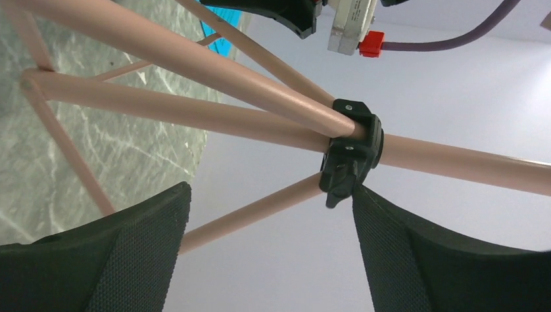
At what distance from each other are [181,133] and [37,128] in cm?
28.0

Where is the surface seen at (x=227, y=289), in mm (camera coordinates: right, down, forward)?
(-89, 250, 535)

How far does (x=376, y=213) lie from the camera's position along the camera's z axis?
11.0 centimetres

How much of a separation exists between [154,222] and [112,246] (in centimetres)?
2.7

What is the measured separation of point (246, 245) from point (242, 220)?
39.6 centimetres

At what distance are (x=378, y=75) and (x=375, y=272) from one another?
2.321 feet

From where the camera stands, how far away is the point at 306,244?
1.863 ft

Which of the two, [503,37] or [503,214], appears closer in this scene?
[503,214]

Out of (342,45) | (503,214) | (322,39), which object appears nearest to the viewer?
(342,45)

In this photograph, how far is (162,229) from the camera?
0.388 ft

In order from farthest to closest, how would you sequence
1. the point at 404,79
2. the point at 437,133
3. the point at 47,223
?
the point at 404,79
the point at 437,133
the point at 47,223

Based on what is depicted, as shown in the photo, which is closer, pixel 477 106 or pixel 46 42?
pixel 46 42

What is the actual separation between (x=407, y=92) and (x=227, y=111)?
26.12 inches

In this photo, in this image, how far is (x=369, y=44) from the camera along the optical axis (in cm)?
24.4

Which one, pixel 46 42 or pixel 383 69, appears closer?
pixel 46 42

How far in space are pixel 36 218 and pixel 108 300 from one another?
0.799ft

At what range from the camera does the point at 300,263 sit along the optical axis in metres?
0.55

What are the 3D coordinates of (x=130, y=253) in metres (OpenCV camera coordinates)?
(-0.048, 0.032, 0.094)

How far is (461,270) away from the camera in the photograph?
0.06m

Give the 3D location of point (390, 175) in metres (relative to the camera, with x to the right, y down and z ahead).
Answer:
(0.250, 0.043, 0.617)

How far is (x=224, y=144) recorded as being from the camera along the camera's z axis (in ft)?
2.18

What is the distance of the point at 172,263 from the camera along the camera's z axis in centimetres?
13.0

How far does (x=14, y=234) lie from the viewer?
242 millimetres
